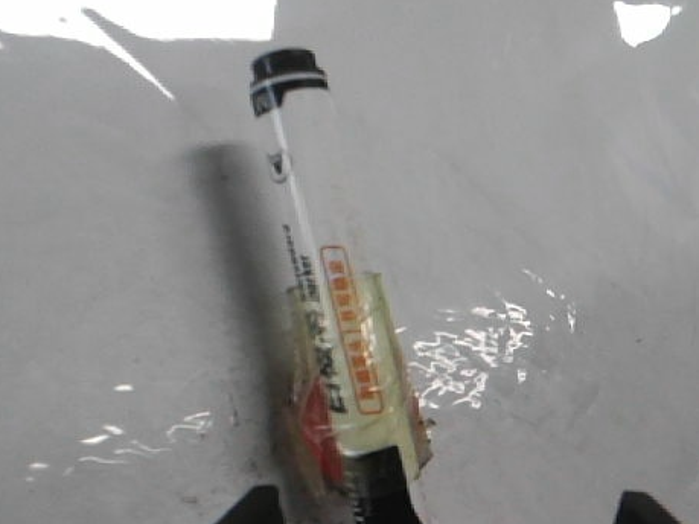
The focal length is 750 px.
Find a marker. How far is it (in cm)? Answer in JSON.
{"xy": [338, 297], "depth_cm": 14.2}
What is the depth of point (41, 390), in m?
0.12
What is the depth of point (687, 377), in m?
0.25
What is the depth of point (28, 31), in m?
0.13
